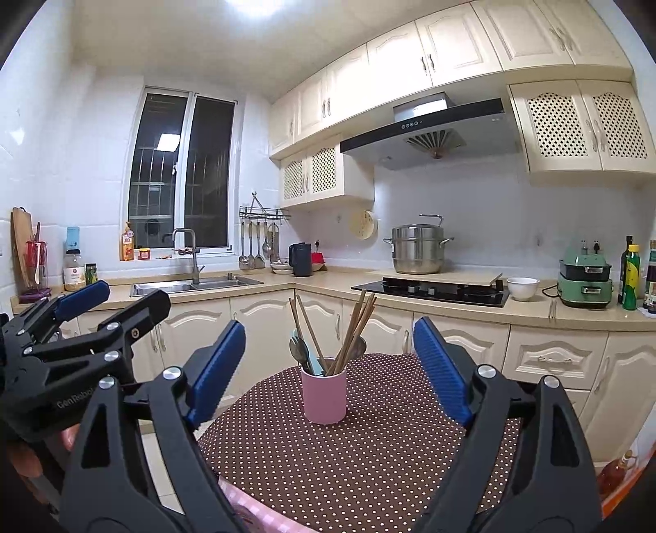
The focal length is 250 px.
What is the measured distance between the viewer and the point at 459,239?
1.333 m

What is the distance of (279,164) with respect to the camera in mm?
2083

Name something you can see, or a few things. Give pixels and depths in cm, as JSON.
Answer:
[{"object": "wooden chopsticks", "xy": [353, 335], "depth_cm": 41.7}]

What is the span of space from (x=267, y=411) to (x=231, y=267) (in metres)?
1.558

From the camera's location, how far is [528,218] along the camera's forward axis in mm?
1013

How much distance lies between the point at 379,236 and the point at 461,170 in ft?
2.384

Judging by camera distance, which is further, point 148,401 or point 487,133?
point 487,133

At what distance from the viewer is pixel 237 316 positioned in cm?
127.2

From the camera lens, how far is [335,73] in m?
1.385

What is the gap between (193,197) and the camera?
1.680 meters

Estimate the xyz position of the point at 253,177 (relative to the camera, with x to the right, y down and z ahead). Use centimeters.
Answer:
(-62.0, -61.2, 192.8)

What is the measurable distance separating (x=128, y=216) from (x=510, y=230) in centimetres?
238.4

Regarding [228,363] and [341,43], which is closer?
[228,363]

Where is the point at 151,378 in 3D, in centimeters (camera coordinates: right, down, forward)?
(-88.9, 62.3, 91.6)

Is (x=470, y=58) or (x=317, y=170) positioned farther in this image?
(x=317, y=170)

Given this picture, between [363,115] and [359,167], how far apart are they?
1.327ft

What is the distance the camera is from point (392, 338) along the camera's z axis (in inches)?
40.67

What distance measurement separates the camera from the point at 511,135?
0.853 meters
